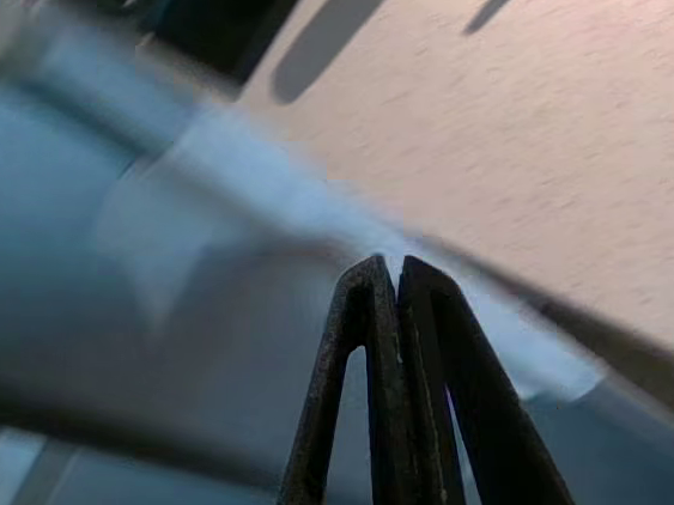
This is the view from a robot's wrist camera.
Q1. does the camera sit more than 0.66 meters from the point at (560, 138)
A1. nope

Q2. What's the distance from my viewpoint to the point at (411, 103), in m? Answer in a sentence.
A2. The estimated depth of the point at (411, 103) from the camera is 0.550 meters.

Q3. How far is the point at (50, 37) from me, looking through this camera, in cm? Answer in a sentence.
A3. From where the picture was taken, the point at (50, 37) is about 11.2 centimeters away.

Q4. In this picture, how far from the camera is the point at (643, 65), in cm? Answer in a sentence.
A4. The point at (643, 65) lies at roughly 43.7 centimeters from the camera.

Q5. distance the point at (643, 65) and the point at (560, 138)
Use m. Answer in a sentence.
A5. A straight line from the point at (643, 65) to the point at (560, 138) would be 0.057 meters long.

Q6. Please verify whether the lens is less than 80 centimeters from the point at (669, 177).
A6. yep

